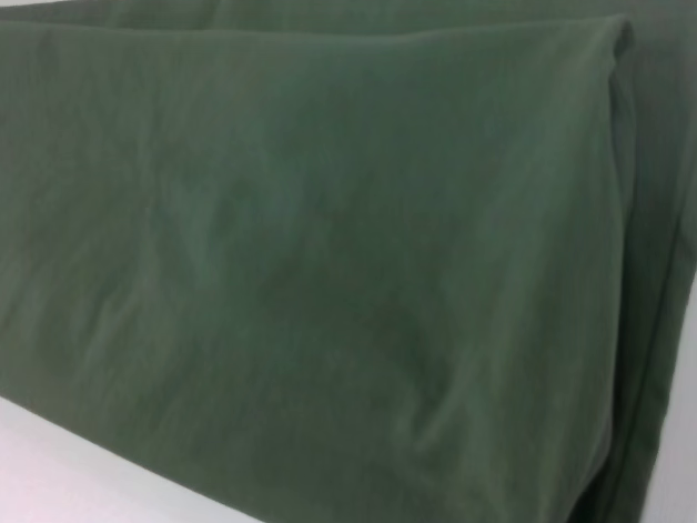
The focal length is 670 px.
Estimate depth: the spot at pixel (x=142, y=462). Give it in cm. 26.2
Tell which is farther away: the spot at pixel (x=28, y=470) or the spot at pixel (x=685, y=438). spot at pixel (x=28, y=470)
What's the range from the camera to the spot at pixel (x=99, y=438)? Give it in cm. 27.4
The spot at pixel (x=51, y=476) is it farther from camera than the spot at pixel (x=658, y=474)? Yes
